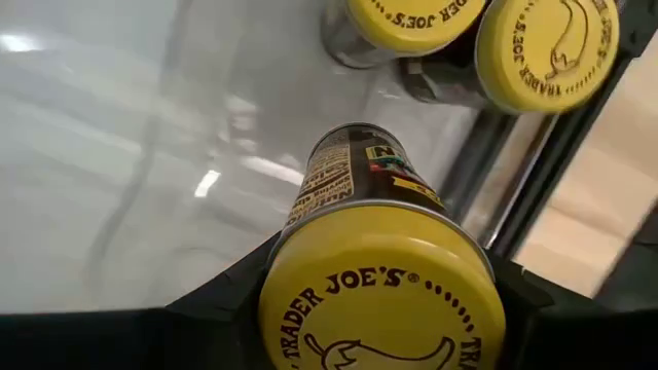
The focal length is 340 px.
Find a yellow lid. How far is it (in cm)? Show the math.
Pixel: (380, 301)
Edges: (263, 287), (494, 287)
Size in pixels = 494 - 263 = 231 px
Physical size ~ 4.4 cm
Distance = focal length * physical size / size in pixels = 340 * 4.4 / 231 = 6.5 cm
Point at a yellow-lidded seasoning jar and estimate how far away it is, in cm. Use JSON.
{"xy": [375, 30], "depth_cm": 10.8}
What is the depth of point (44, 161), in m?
0.210
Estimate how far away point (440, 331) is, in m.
0.066
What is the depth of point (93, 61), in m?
0.198
